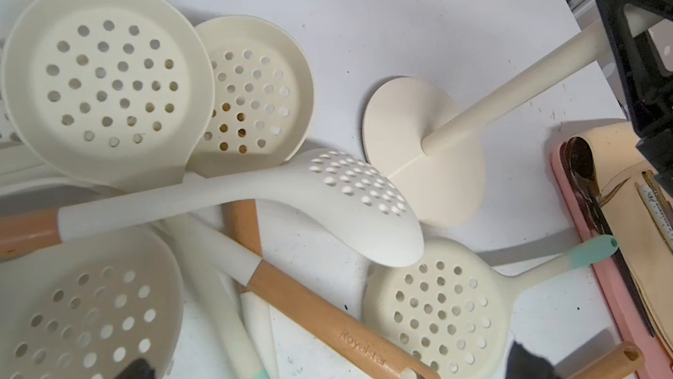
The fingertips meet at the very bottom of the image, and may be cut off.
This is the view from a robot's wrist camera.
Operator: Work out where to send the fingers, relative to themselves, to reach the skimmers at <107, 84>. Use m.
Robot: left 0.125 m, up 0.018 m, forward 0.149 m
